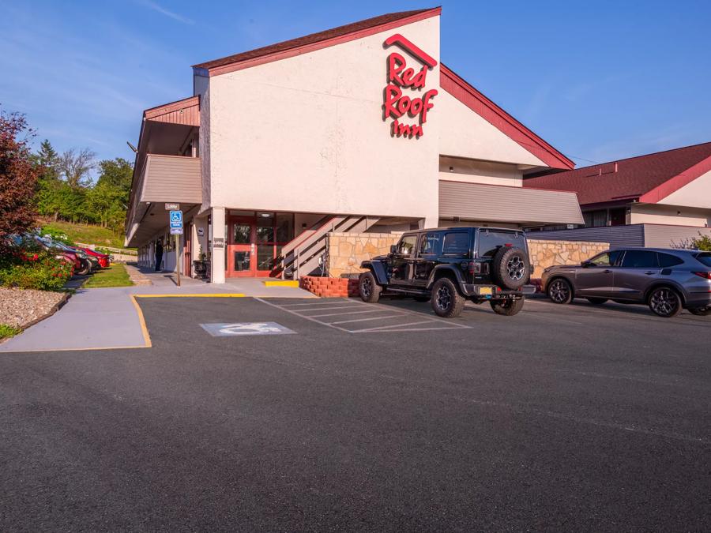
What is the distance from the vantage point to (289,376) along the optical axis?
601 centimetres

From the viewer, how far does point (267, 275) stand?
22922 mm

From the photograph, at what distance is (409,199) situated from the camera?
2150 cm

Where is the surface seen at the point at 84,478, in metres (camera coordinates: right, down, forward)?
(-1.76, 1.38, 3.31)

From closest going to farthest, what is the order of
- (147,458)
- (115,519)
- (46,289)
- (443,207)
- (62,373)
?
(115,519) → (147,458) → (62,373) → (46,289) → (443,207)

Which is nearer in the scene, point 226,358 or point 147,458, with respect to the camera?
point 147,458

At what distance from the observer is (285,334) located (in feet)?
29.3

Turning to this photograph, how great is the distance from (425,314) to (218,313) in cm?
482

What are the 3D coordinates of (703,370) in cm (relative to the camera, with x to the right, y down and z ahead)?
(454, 136, 665)

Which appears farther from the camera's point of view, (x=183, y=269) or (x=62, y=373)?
(x=183, y=269)

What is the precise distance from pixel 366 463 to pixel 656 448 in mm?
2292

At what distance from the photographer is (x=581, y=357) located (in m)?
7.43

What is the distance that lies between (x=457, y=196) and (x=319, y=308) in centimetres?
1236

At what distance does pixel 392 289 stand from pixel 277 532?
1097cm

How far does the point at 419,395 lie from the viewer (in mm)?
5297

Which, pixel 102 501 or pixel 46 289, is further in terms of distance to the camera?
pixel 46 289

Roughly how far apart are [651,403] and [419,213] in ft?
55.9

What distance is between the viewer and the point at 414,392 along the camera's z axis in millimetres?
5441

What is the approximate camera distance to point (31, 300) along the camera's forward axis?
38.0 feet

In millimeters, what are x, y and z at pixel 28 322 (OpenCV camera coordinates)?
(-5971, 1023, 9289)

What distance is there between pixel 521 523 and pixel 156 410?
3338mm

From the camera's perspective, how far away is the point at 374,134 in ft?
67.7

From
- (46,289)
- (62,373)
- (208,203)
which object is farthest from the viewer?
(208,203)
